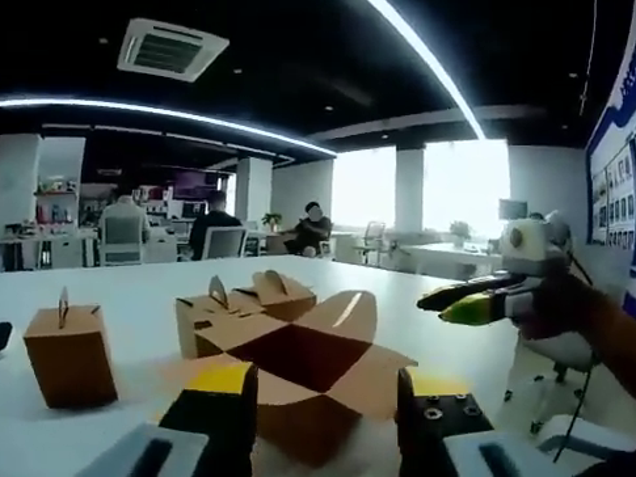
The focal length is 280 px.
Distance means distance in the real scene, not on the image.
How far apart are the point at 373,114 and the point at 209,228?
3173 mm

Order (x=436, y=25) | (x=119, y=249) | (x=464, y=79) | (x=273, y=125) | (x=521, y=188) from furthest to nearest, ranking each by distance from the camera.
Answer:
1. (x=273, y=125)
2. (x=521, y=188)
3. (x=464, y=79)
4. (x=119, y=249)
5. (x=436, y=25)

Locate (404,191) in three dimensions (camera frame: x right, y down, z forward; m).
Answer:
(1.549, -0.835, 4.721)

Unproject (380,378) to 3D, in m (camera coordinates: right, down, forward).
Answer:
(0.048, 0.107, 0.188)

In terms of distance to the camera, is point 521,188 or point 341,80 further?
point 521,188

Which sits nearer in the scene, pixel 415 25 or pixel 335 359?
pixel 335 359

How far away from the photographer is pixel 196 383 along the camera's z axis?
84mm

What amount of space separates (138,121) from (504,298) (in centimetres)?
498.1

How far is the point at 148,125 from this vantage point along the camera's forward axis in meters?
3.790

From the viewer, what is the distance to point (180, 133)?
4322 mm

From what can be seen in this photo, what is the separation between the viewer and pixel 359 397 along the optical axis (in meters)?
0.161

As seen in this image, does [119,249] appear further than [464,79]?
No

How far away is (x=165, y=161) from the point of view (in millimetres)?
5116

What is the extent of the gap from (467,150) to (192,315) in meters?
4.815

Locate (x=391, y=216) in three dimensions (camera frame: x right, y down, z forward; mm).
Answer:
(1332, -393, 4870)

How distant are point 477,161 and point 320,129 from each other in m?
2.807

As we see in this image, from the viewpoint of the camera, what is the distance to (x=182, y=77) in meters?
2.270

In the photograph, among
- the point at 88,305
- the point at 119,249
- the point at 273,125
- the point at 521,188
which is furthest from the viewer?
the point at 273,125

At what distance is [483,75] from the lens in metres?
2.369

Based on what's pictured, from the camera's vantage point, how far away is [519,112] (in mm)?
2805

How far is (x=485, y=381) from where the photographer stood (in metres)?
0.277

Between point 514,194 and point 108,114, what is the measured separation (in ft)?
21.303

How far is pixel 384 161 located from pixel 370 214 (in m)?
1.044
